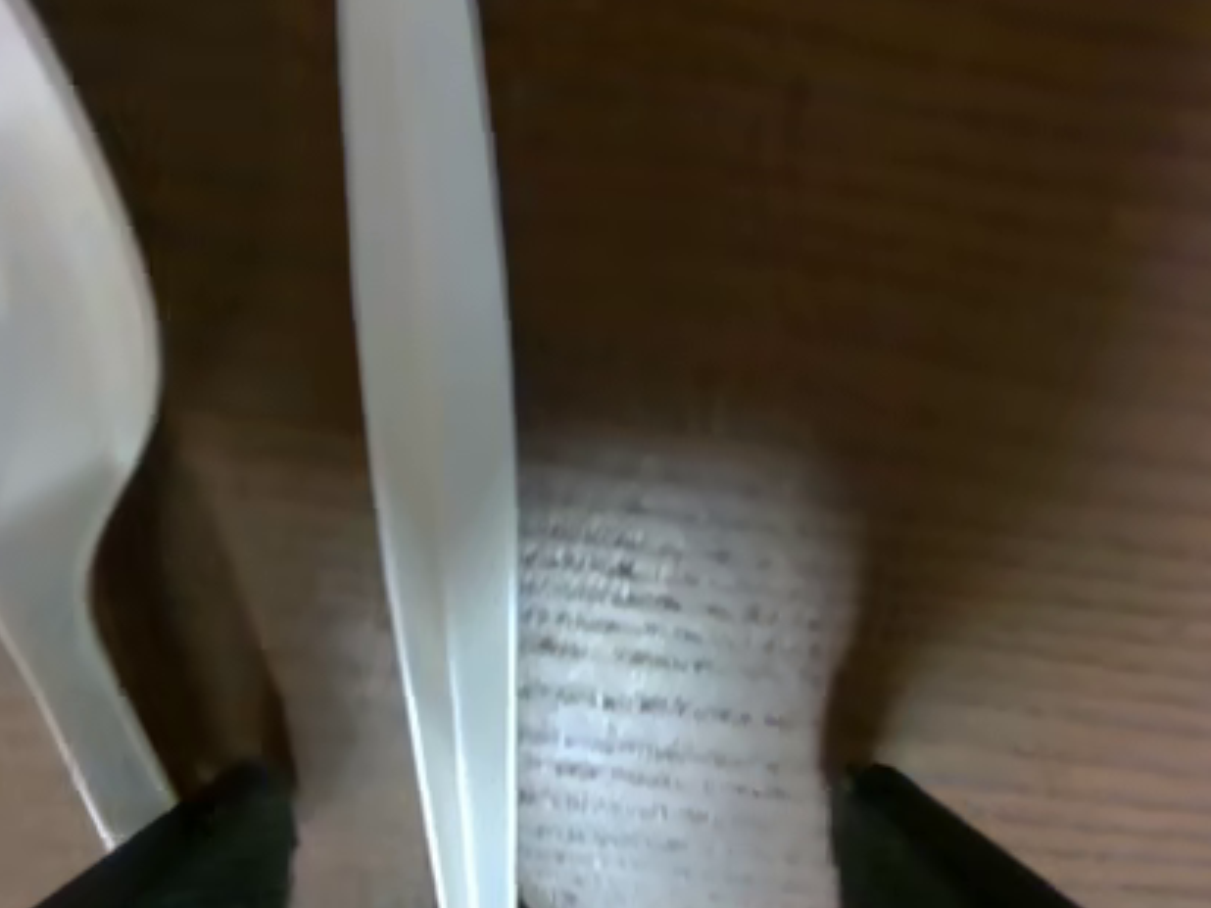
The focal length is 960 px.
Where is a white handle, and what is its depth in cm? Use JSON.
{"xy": [421, 195], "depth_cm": 6.9}
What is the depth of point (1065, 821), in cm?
10.3
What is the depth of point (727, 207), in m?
0.07
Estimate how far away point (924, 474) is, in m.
0.08
